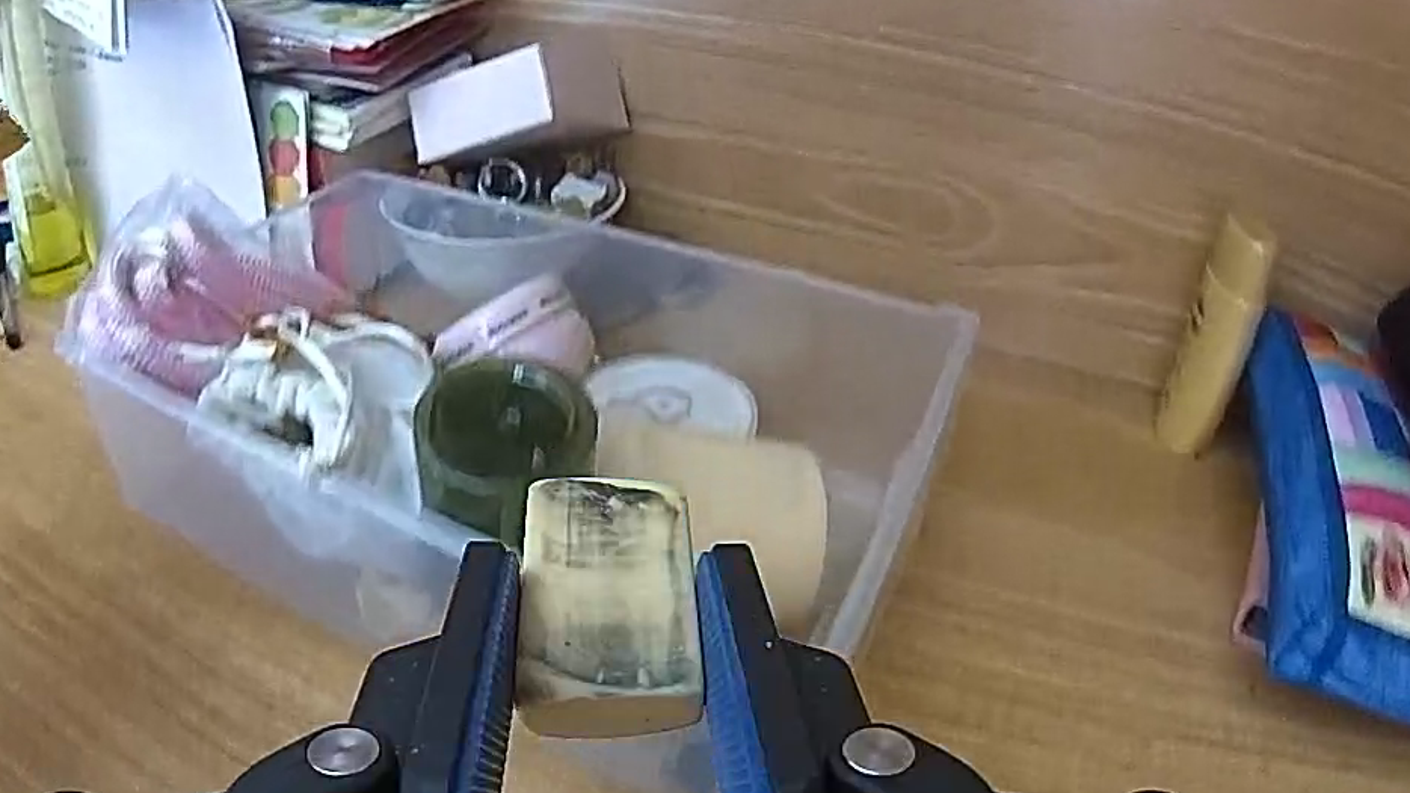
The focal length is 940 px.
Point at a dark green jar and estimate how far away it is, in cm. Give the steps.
Position in the image: (503, 438)
Edges: (461, 526), (540, 361)
Size in the image = √((540 - 461)² + (526 - 361)²) = 183 px
True size ≈ 4.2 cm
Depth = focal length · true size / size in the image = 940 · 4.2 / 183 = 21.6 cm
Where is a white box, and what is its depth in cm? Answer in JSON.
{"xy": [509, 106], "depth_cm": 37.7}
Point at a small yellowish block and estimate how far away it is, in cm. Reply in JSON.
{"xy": [609, 603], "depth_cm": 11.9}
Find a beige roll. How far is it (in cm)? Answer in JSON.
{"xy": [748, 502], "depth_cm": 23.8}
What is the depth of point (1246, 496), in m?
0.31
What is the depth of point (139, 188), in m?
0.43
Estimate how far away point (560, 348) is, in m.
0.32
